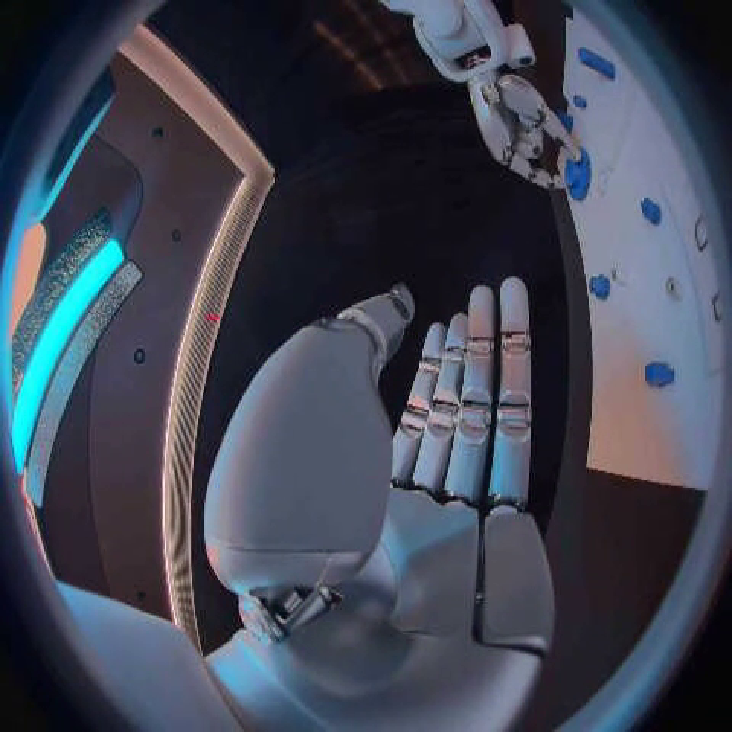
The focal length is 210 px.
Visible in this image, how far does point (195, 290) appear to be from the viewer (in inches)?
41.71

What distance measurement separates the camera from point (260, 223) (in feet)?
4.027

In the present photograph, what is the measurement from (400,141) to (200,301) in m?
1.420

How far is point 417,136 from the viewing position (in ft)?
2.530

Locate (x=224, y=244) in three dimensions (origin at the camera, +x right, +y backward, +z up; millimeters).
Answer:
(-1021, -1171, 685)

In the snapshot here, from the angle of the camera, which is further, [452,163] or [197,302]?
[197,302]

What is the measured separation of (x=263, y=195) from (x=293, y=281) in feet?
3.310

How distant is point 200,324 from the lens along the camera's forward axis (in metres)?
1.088

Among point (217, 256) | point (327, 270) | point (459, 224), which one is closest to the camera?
point (459, 224)

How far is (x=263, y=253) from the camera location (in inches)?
43.18

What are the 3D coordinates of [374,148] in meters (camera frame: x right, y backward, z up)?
(0.029, -0.880, 0.927)

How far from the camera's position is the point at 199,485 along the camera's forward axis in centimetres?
99.4

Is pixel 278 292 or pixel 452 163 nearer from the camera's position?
pixel 452 163

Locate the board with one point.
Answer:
(633, 229)

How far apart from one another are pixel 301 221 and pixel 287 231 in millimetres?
102

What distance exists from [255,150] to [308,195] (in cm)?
89.5

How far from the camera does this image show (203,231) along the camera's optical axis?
1.058 meters

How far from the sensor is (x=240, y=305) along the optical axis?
108.7 centimetres
